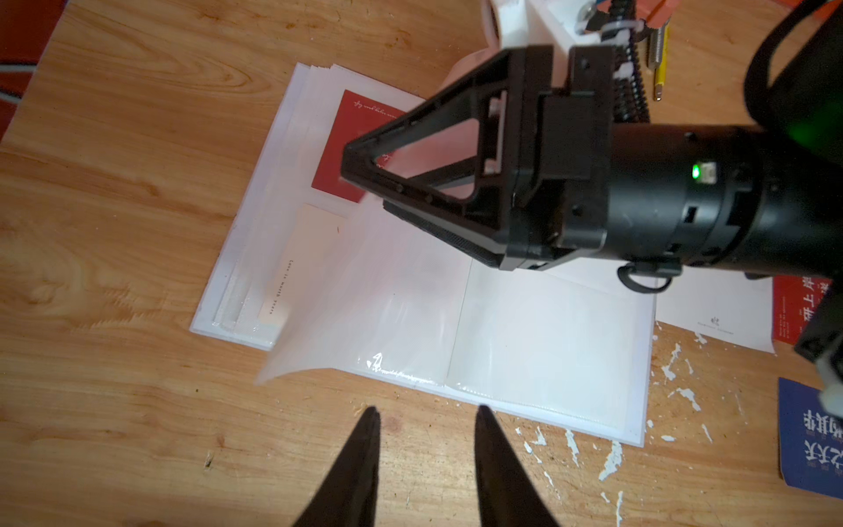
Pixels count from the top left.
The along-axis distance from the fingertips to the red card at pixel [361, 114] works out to 26 centimetres.
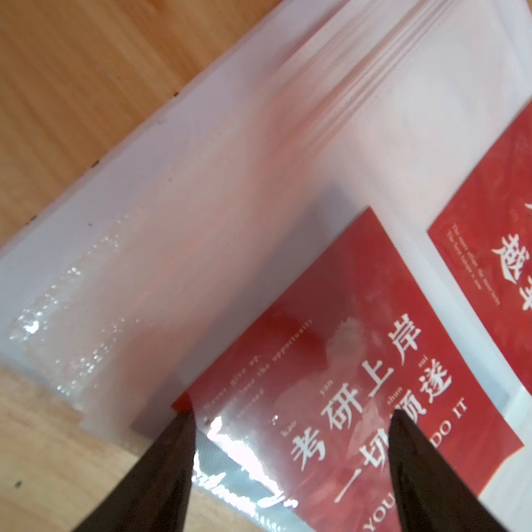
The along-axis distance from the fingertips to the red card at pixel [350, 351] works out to 3 centimetres.
